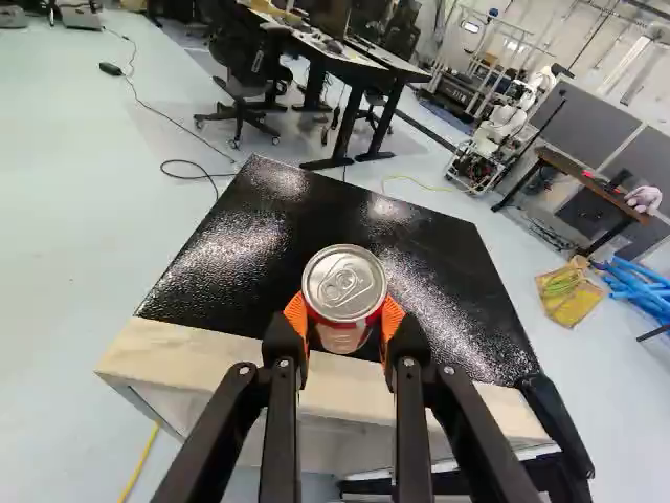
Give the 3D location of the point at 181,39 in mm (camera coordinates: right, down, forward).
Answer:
(-2189, -2984, 3268)

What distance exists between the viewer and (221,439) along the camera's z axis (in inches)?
3.76

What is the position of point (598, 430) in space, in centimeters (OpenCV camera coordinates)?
(132.7, 88.1, 125.8)

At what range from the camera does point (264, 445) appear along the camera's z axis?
91 mm

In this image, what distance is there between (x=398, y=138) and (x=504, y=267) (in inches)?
82.93

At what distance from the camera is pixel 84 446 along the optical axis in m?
0.666

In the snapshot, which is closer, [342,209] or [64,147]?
[342,209]

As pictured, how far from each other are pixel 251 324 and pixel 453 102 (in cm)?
591.7

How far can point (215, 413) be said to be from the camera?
0.103m

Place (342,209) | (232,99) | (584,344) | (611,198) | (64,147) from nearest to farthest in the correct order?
1. (342,209)
2. (64,147)
3. (584,344)
4. (611,198)
5. (232,99)

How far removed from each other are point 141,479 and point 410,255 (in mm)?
940

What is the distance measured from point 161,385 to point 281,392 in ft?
0.485

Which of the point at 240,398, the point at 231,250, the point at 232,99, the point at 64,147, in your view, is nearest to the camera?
the point at 240,398

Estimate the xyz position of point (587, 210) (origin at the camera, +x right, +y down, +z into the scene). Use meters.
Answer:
(2.488, -0.528, 2.520)

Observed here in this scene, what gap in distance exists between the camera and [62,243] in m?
1.019

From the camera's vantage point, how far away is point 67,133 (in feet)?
4.774

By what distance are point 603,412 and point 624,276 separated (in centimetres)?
170.7

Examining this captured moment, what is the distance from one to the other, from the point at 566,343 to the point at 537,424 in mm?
1888

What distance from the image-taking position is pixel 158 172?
1.476 metres

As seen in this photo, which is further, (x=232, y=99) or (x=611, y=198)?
(x=232, y=99)

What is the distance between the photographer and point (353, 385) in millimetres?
238

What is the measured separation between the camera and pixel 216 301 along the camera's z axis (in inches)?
10.00

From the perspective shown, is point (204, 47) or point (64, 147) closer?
point (64, 147)
